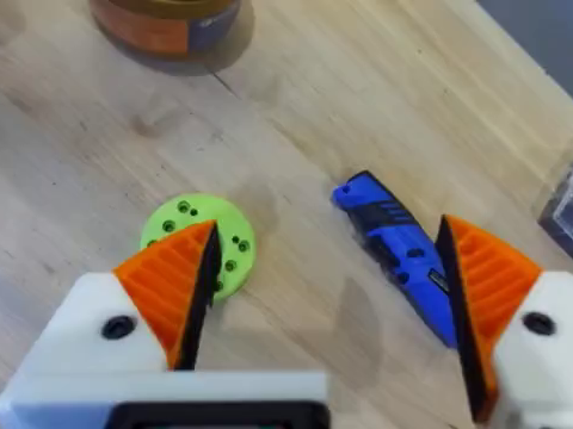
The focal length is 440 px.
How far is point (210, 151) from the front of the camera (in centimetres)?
39.5

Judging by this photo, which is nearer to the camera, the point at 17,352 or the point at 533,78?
the point at 17,352

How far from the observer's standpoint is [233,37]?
1.405 ft

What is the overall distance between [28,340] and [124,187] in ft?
0.43

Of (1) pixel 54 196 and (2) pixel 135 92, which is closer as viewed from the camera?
(1) pixel 54 196

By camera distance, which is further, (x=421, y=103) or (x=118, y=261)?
(x=421, y=103)

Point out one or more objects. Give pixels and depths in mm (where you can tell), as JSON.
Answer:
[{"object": "green ring", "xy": [205, 209]}, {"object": "blue screwdriver", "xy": [396, 243], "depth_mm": 381}]

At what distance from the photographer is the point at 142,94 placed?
15.42 inches

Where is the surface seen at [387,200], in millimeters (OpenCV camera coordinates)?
(92, -12, 390)

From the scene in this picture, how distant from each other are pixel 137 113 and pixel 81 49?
0.237 ft

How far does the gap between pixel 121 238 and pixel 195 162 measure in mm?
88

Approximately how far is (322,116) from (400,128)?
8.7 centimetres

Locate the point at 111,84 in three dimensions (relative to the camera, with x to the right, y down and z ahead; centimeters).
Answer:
(-14.9, -11.2, 38.7)

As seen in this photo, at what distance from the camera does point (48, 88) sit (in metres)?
0.37

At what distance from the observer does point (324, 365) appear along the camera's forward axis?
37.5 centimetres

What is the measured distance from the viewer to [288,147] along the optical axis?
41.5cm

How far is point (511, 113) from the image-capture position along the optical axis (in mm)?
498

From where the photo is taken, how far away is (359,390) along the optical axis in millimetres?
378
